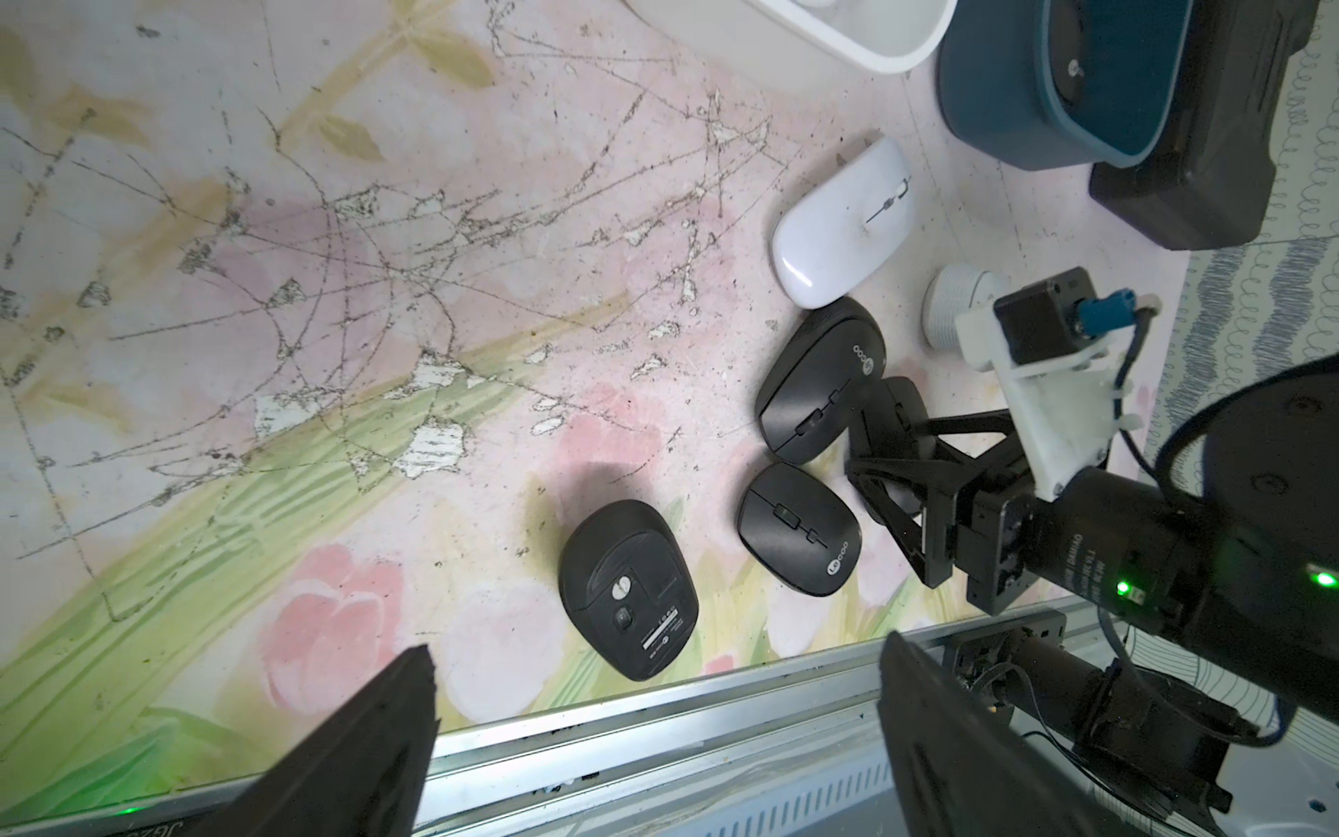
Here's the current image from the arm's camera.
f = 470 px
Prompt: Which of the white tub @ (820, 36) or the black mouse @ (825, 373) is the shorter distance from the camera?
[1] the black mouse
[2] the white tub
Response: 2

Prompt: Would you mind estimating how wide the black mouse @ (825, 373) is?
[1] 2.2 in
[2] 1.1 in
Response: 1

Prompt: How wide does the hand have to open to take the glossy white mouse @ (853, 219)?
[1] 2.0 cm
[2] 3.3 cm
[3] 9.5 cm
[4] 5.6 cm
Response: 4

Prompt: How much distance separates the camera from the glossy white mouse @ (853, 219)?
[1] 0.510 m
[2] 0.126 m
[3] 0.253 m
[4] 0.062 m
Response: 3

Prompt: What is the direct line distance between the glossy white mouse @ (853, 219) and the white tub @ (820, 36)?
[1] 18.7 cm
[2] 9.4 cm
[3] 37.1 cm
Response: 2

